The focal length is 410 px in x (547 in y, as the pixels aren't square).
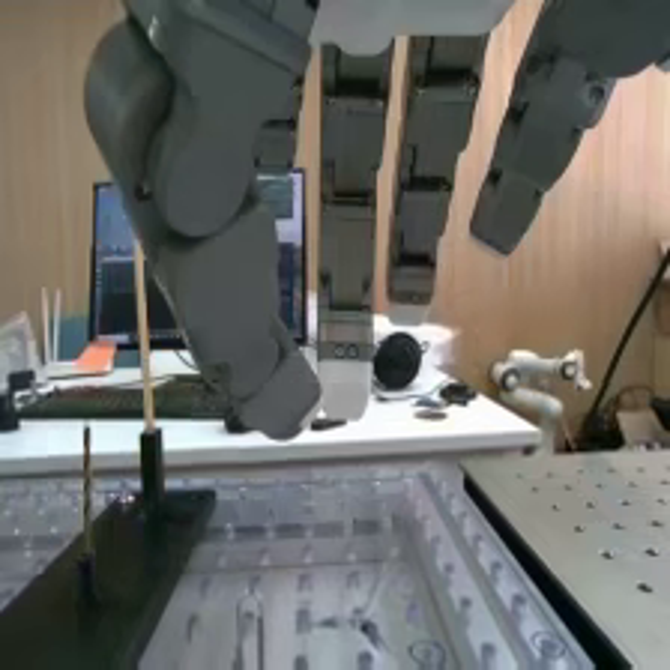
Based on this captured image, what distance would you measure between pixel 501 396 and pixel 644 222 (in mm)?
1371

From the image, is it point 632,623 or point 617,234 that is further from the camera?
point 617,234

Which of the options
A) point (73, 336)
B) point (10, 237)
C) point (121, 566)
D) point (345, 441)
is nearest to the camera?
point (121, 566)

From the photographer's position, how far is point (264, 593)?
7.85 inches

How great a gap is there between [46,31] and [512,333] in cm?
320.4

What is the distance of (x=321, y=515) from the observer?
0.27m

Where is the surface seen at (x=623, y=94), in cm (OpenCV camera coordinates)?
(184.5, -117.2, 263.7)

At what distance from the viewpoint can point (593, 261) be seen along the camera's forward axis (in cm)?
265.7

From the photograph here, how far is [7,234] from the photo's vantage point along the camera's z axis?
253.0 cm

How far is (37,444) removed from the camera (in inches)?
25.30

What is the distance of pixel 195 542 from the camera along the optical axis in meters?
0.24

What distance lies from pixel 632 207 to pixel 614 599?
123.26 inches

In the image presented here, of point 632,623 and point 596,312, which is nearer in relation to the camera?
point 632,623

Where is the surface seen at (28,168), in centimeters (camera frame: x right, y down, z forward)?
(-193.1, -77.1, 252.3)

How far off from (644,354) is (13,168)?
13.627 feet

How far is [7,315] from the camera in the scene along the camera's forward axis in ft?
8.33

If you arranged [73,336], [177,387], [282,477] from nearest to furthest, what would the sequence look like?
[282,477], [177,387], [73,336]

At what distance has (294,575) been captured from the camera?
211 mm

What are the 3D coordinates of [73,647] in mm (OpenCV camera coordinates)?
(-105, 94, 161)

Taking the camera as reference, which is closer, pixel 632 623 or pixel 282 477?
pixel 632 623

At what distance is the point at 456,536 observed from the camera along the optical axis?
0.786ft

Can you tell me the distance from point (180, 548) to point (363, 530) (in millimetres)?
105

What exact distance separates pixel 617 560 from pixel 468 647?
11.0cm
